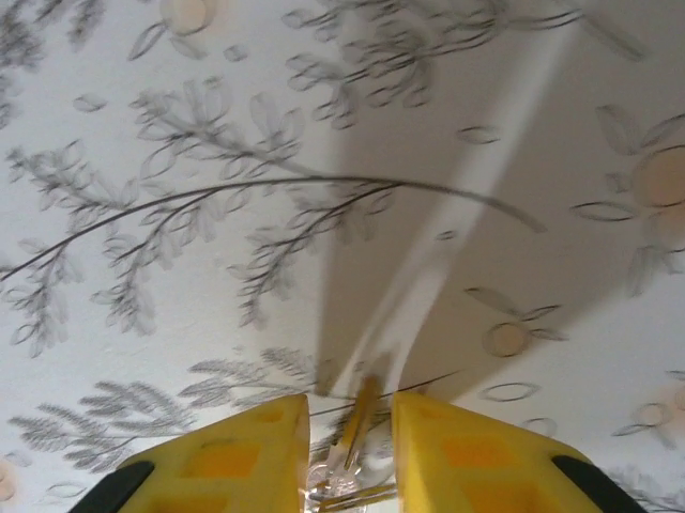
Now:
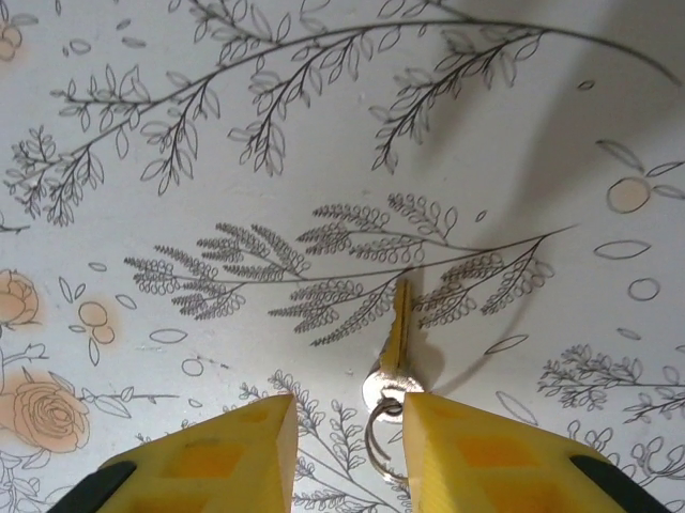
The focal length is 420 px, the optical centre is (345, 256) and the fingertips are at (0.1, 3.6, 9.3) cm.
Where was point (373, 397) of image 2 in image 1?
out of view
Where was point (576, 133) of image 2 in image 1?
[443, 282]
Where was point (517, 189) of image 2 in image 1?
[392, 339]
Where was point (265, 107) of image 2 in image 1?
[123, 270]
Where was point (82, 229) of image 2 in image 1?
out of view
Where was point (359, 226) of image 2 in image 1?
[237, 380]
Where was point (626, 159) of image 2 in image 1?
[499, 305]
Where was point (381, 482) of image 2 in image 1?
out of view
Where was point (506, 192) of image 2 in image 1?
[382, 342]
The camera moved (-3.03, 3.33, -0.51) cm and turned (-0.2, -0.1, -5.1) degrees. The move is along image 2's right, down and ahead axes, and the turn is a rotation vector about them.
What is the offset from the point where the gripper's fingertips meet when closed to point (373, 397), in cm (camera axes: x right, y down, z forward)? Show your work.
Same point in image 1: out of view, so can't triangulate
Estimated depth ≈ 11.2 cm
Right of the camera = (x - centre x) × depth / focal length = (373 - 345) × 11.2 / 420 = 0.7 cm
Down from the camera = (y - centre y) × depth / focal length = (397 - 256) × 11.2 / 420 = 3.8 cm
From the fingertips = (right, down, depth) - fingertips = (0.7, 3.8, 11.2) - (0.1, 3.6, 9.3) = (0.6, 0.2, 1.9) cm
Between the fingers? no
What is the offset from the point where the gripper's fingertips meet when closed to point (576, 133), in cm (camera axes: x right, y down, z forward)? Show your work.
Same point in image 1: (443, 282)
Lens distortion: small
With the camera's turn undone = (443, 282) rotated by (0.2, 0.1, 5.1) degrees = (441, 289)
Disparity in y = 289 - 133 = 156 px
Pixels from centre = 289 - 256 = 33 px
Depth = (focal length × move down - pixels from centre × move ahead) / disparity = (420 × 3.33 - 33 × (-0.51)) / 156 = (1398.6 - (-16.83)) / 156 = 1415.43 / 156 = 9.1 cm
Right of the camera = (x - centre x) × depth / focal length = (576 - 345) × 9.1 / 420 = 5.0 cm
Down from the camera = (y - centre y) × depth / focal length = (133 - 256) × 9.1 / 420 = -2.7 cm
From the fingertips = (right, down, depth) - fingertips = (5.0, -2.7, 9.1) - (0.1, 3.6, 9.3) = (4.9, -6.3, -0.2) cm
Between the fingers? no
